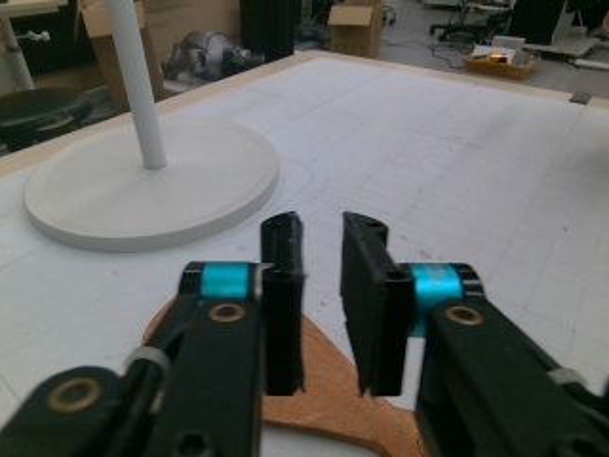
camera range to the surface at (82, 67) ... 245.2 centimeters
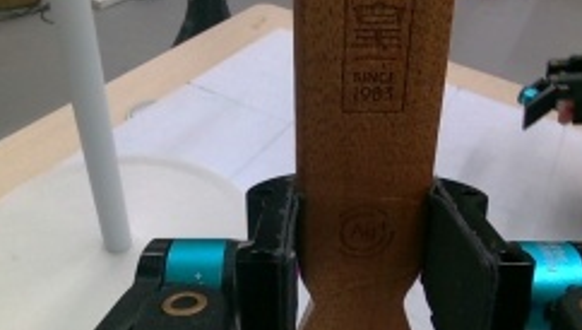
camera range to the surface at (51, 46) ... 195.4 centimeters
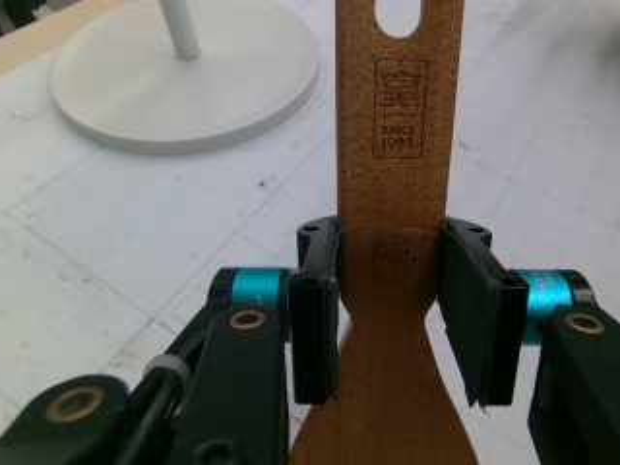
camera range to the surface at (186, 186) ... 28.2 centimeters
